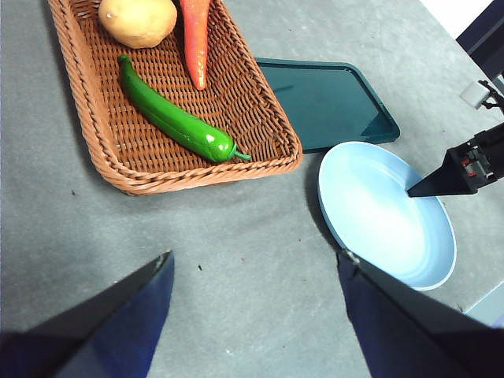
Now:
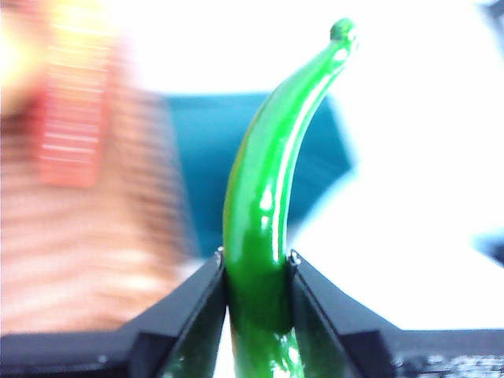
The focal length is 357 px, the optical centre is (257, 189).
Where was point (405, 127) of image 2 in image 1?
[424, 101]
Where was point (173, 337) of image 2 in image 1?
on the gripper
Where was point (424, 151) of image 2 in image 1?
[444, 119]
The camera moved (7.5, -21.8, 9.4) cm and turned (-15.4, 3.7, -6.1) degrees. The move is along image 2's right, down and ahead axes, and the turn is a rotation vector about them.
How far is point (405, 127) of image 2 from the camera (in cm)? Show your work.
Match in image 1: (424, 101)
Lens distortion: small
With the camera's turn undone = (424, 101) rotated by (15.4, -3.7, 6.1) degrees = (426, 13)
Disparity in y = 13 − 127 = -114 px
Pixels from centre = 13 − 189 = -176 px
Depth = (focal length × move down − pixels from centre × move ahead) / disparity = (357 × (-21.8) − (-176) × 9.4) / (-114) = (-7782.6 − (-1654.4)) / (-114) = -6128.2 / (-114) = 53.8 cm
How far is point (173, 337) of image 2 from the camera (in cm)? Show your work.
Match in image 1: it moves with the camera, so can't triangulate
Depth by eye ≈ 8.5 cm
